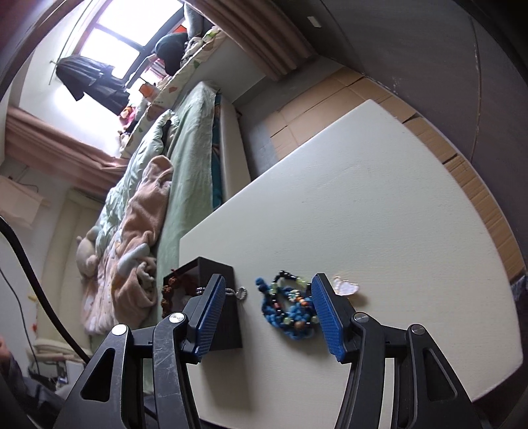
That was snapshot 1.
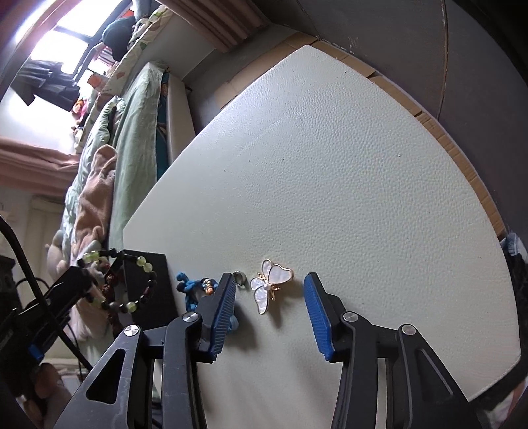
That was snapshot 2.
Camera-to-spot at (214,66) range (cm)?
112.0
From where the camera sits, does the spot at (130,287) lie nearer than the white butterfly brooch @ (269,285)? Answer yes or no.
no
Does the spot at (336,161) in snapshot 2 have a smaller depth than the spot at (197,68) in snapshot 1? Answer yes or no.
yes
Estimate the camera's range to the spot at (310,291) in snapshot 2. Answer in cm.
10.3
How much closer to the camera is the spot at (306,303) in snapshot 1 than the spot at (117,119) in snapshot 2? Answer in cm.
43.8
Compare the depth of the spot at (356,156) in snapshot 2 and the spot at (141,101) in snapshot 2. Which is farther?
spot at (141,101) in snapshot 2
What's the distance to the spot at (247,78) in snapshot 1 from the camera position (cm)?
128.4
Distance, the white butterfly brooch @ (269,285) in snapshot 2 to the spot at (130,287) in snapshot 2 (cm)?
14.5
